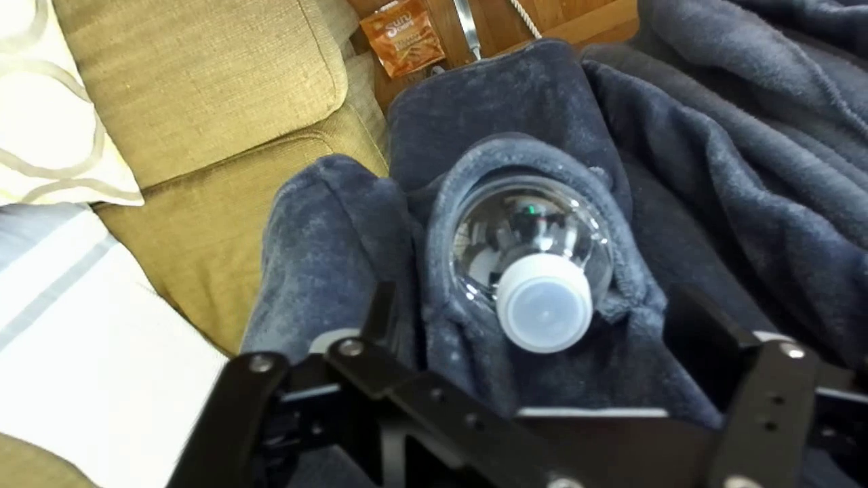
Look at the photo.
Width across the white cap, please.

~2.8 cm

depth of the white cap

~14.3 cm

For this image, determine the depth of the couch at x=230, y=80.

~68.0 cm

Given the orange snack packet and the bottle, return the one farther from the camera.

the orange snack packet

